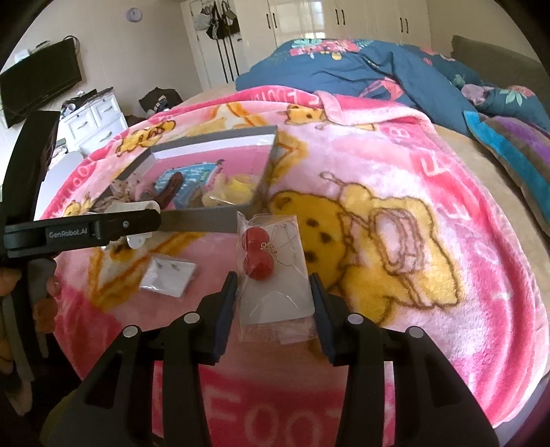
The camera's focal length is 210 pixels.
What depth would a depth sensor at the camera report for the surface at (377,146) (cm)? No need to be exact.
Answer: 29 centimetres
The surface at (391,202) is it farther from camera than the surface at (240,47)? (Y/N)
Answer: N
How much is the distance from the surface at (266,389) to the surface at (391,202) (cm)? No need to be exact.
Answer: 23 centimetres
